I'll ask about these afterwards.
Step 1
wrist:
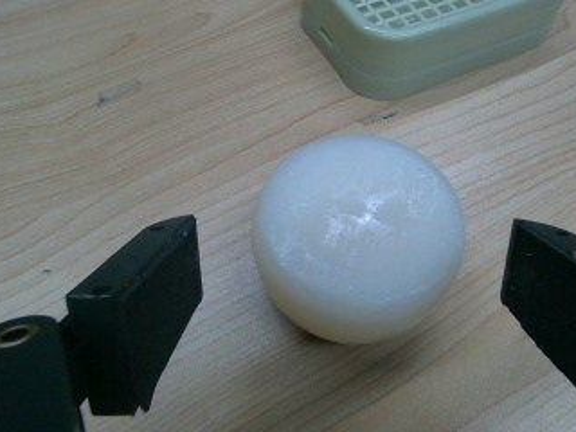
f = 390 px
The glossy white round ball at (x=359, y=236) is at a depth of 10.7 centimetres.
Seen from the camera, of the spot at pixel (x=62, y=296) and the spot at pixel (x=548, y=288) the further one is the spot at pixel (x=62, y=296).
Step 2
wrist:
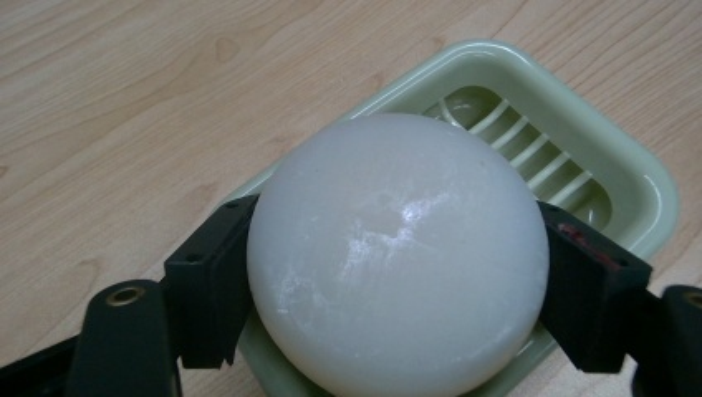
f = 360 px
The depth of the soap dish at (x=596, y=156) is 10.8 centimetres.
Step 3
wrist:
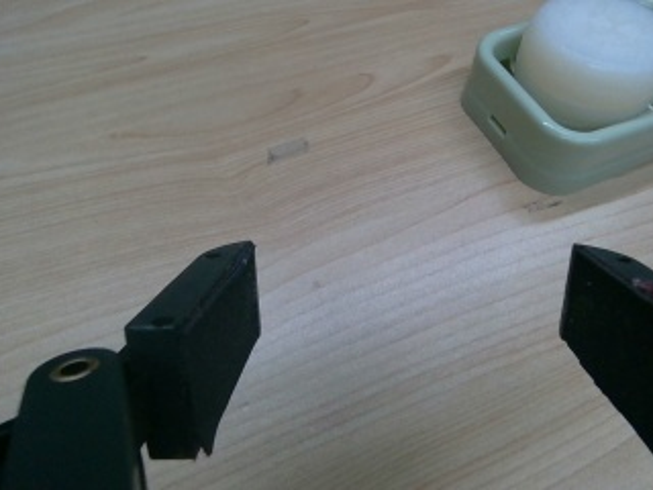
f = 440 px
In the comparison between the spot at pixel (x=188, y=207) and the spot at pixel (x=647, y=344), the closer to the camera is the spot at pixel (x=647, y=344).
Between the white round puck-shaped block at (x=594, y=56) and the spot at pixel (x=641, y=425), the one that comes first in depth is the spot at pixel (x=641, y=425).
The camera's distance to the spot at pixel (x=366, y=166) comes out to 21.6 centimetres.
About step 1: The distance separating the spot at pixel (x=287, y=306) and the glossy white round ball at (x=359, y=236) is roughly 2.9 centimetres.
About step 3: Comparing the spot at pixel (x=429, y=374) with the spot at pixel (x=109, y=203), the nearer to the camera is the spot at pixel (x=429, y=374).
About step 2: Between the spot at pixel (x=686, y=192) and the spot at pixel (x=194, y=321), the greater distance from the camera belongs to the spot at pixel (x=686, y=192).
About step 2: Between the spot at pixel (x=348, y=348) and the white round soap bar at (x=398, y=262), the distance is 1.8 centimetres.
